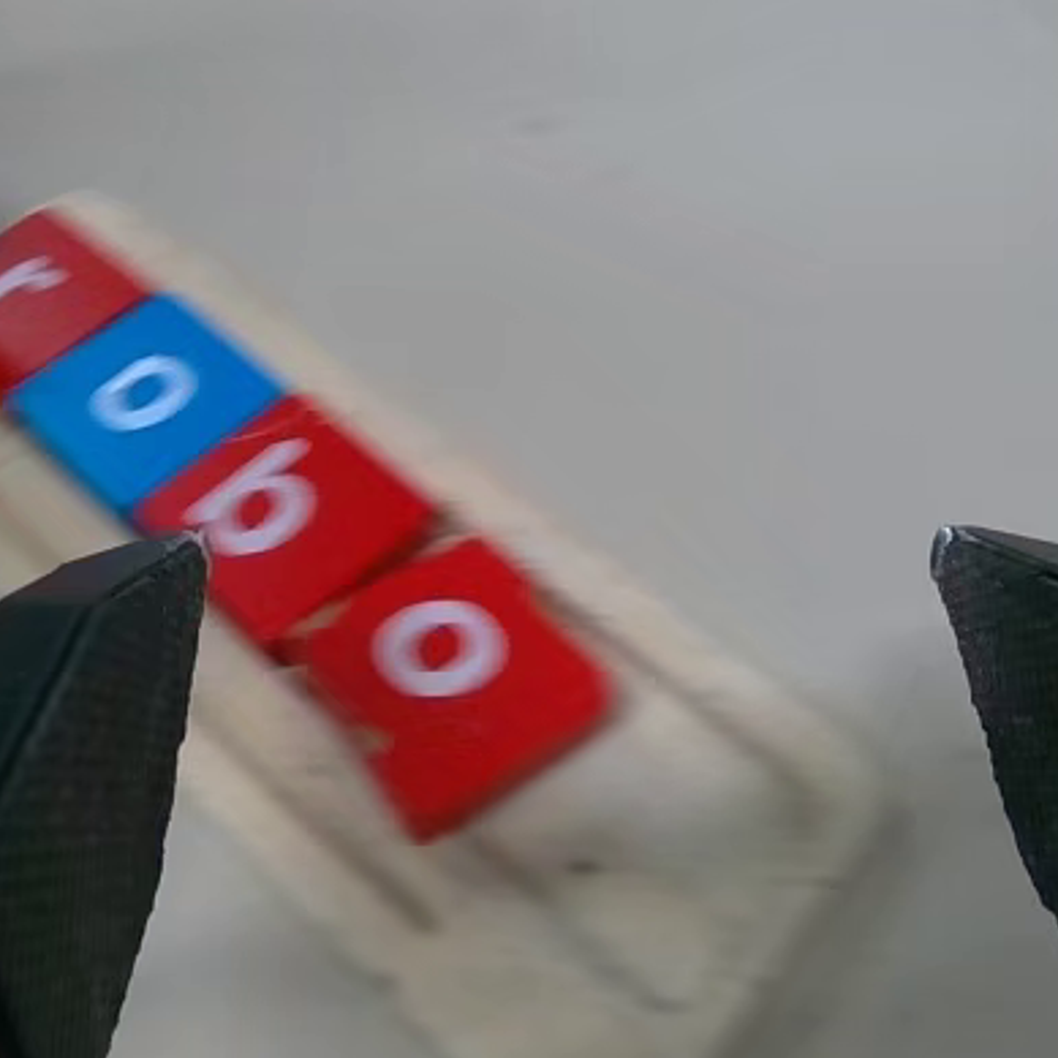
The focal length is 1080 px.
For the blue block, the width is 0.029 m.
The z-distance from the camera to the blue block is 0.155 m.
